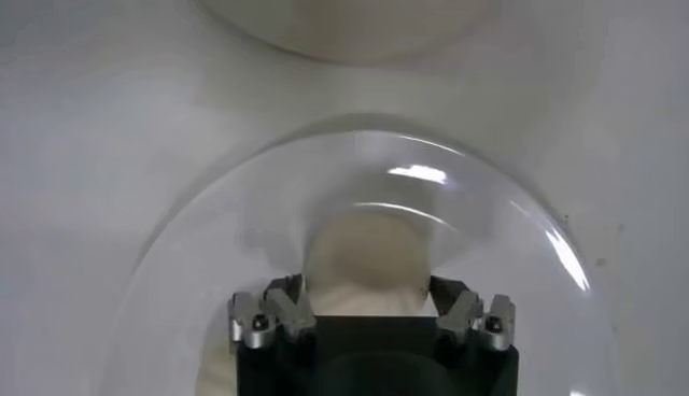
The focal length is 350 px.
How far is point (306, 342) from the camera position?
145 mm

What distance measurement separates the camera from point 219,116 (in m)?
0.25

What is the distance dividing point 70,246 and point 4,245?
39 millimetres

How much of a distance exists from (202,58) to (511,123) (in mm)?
239

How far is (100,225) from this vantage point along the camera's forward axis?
0.23 meters

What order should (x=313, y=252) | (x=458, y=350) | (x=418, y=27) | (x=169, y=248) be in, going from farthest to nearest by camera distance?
(x=418, y=27) > (x=313, y=252) > (x=169, y=248) > (x=458, y=350)

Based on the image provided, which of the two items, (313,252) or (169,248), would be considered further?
(313,252)

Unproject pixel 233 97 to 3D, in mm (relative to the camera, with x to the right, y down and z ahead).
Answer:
(-84, -75, 257)

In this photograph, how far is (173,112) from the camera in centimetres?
25.1

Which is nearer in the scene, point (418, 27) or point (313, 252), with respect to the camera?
point (313, 252)

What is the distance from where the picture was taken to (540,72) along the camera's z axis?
11.10 inches

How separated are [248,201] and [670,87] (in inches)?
13.79

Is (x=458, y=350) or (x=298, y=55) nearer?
(x=458, y=350)

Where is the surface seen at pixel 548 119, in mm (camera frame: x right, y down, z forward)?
(158, -63, 276)

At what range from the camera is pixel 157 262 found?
213mm

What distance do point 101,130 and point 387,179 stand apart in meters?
0.20

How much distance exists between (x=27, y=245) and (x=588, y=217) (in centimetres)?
39.4

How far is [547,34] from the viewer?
0.29m

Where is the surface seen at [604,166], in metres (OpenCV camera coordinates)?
(0.201, -0.026, 0.274)

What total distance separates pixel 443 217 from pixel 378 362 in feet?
0.45

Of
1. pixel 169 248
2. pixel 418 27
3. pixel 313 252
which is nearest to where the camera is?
pixel 169 248

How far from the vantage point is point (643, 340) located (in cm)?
25.5

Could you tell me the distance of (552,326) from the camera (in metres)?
0.24
